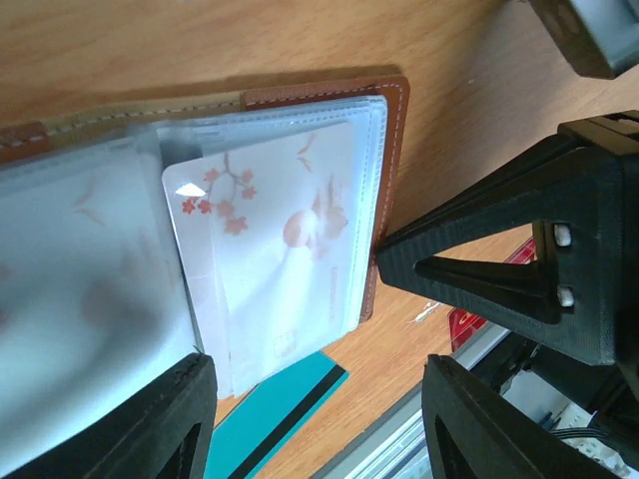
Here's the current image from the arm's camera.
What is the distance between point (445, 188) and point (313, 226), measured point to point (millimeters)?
It comes to 78 mm.
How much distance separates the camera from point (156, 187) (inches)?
Its depth is about 3.4 in.
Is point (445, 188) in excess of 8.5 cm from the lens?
Yep.
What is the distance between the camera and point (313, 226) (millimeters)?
Roughly 119 mm.
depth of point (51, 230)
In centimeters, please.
Looks like 7.7 cm.
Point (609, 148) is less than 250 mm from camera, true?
Yep.
